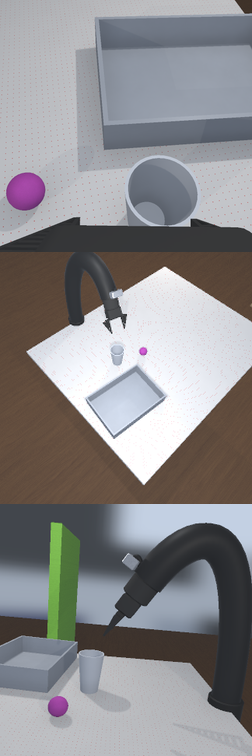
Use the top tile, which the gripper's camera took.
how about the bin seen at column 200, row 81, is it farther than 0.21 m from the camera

Yes

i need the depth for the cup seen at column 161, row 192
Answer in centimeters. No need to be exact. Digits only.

30

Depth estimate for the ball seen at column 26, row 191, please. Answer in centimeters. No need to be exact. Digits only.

29

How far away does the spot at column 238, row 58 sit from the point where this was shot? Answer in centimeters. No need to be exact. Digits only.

48

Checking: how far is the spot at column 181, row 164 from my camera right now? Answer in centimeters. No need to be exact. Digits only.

25

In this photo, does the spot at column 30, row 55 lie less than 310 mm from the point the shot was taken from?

No

